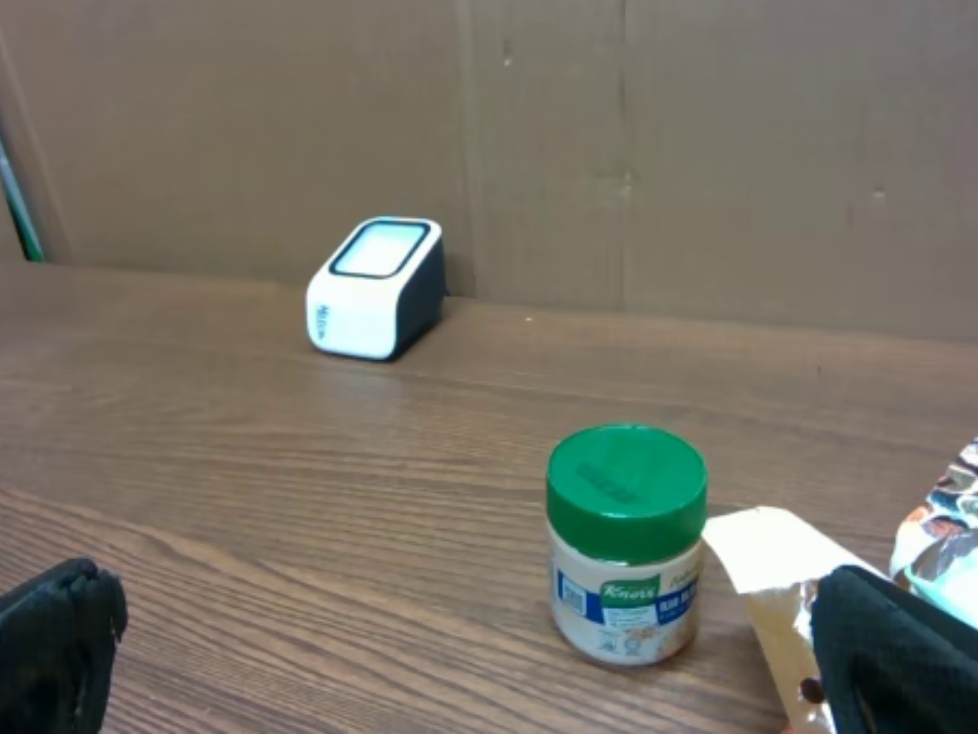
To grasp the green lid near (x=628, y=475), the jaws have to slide right.
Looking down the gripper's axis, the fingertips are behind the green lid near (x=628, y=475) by seventeen centimetres.
